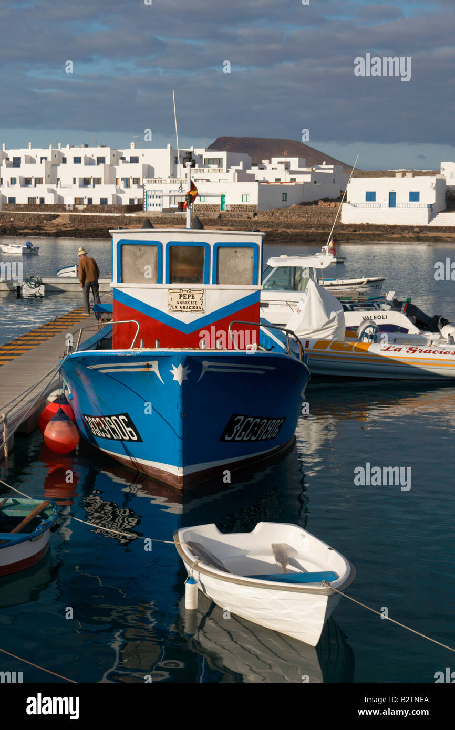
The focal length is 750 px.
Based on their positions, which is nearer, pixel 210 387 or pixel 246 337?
pixel 210 387

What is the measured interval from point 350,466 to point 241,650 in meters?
6.47

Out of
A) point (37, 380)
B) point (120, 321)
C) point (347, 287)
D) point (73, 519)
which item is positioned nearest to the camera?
point (73, 519)

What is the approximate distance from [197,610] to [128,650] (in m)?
0.95

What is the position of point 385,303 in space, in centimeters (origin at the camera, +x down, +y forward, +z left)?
(-238, 2903, -610)

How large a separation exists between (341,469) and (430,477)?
153cm

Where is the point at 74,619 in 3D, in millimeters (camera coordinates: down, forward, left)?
(2670, 7895, 1603)

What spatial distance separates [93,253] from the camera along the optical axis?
75500 mm

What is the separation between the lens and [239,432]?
12.2 meters

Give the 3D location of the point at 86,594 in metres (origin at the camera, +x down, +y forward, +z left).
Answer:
(2.57, 8.45, 1.57)

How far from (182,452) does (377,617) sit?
4.32 m

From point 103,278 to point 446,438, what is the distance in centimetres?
2872

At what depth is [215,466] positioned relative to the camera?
1214 centimetres

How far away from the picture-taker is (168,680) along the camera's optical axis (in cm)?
689

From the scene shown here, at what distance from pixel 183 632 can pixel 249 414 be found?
490 cm

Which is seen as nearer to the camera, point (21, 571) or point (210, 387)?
point (21, 571)

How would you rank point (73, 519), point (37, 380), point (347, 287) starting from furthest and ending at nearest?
point (347, 287)
point (37, 380)
point (73, 519)

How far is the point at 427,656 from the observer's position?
24.0 feet

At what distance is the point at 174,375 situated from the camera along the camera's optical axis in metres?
10.8

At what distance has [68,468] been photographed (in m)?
13.1

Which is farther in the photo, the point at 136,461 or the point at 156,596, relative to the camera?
the point at 136,461

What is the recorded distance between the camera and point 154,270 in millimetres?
12852

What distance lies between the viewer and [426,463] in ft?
44.1
